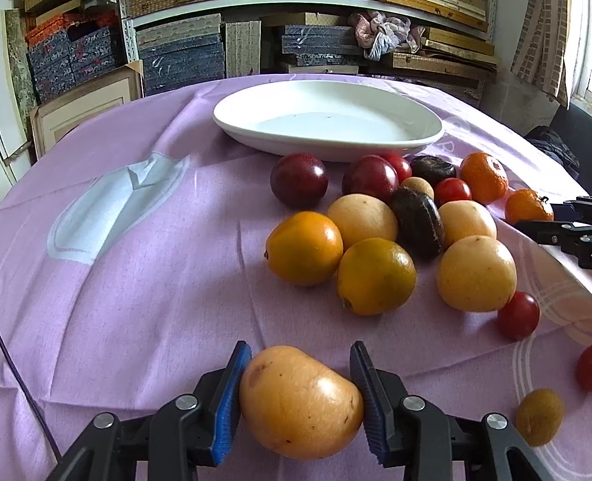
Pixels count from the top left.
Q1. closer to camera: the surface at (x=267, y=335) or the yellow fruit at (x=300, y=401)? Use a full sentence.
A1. Between the surface at (x=267, y=335) and the yellow fruit at (x=300, y=401), the lens is nearest to the yellow fruit at (x=300, y=401).

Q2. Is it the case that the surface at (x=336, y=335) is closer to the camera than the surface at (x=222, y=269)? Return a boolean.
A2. True

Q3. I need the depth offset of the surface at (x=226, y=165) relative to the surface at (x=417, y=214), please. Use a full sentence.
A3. Along the optical axis, the surface at (x=226, y=165) lies beyond the surface at (x=417, y=214) by 3.6 inches.

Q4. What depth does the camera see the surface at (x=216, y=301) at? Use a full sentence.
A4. Measured from the camera, the surface at (x=216, y=301) is 5.8 inches away.

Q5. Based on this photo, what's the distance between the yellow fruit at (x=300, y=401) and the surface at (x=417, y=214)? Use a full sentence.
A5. A straight line from the yellow fruit at (x=300, y=401) to the surface at (x=417, y=214) would be 4.7 inches long.

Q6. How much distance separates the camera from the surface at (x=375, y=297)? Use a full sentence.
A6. From where the picture was taken, the surface at (x=375, y=297) is about 4.8 inches away.

